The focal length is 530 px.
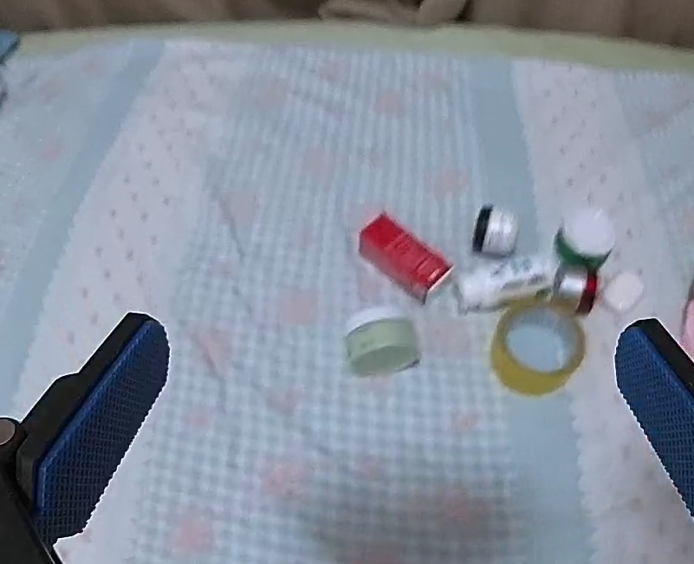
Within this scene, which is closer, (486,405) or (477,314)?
(486,405)

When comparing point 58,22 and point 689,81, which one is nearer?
point 689,81

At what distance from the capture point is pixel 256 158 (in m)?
0.690

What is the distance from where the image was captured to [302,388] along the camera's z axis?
1.731 ft

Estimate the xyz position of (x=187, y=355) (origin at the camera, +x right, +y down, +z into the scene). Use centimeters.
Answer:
(-16.8, 8.2, 54.6)

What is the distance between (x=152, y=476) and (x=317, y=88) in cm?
57.7

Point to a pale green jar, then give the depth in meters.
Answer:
[382,343], 0.494 meters

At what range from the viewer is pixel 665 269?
1.887 feet

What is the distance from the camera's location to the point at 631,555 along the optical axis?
0.409 m

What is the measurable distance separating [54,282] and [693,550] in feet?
2.493

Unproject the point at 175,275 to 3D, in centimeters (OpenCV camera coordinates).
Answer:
(-19.8, -0.3, 59.8)

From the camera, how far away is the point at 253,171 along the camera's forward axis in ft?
2.232

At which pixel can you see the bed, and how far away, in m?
[256, 549], 0.438 m

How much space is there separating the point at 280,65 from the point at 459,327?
504 mm

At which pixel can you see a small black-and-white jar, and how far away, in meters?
[495, 230], 0.571 meters

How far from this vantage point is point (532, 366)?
1.743 ft

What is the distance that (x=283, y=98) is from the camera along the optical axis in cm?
75.0

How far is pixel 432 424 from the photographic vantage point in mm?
503

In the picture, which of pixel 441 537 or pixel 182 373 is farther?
pixel 182 373

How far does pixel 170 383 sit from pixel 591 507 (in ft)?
1.415

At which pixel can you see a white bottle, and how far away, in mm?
[501,282], 542 mm

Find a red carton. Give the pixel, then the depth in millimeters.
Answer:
(404, 248), 569 millimeters

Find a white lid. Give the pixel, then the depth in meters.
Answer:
(586, 239), 0.553 meters
